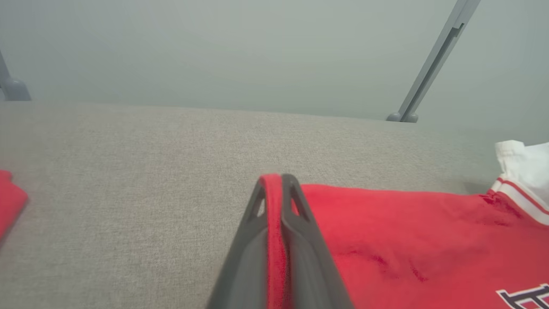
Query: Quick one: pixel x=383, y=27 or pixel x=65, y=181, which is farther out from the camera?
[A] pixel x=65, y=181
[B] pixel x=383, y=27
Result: B
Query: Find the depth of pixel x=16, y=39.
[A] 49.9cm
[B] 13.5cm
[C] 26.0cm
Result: A
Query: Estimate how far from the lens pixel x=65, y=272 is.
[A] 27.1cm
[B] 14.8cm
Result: B
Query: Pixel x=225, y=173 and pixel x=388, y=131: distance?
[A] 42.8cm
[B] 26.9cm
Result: B
